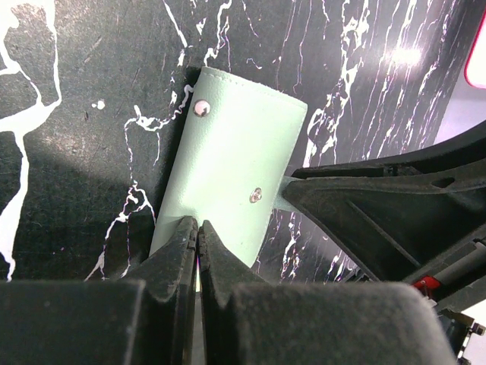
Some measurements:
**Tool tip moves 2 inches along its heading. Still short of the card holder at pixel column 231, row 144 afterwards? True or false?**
False

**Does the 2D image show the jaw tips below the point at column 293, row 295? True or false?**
False

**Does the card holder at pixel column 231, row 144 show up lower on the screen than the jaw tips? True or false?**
False

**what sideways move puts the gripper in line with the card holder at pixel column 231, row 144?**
Right 16 millimeters

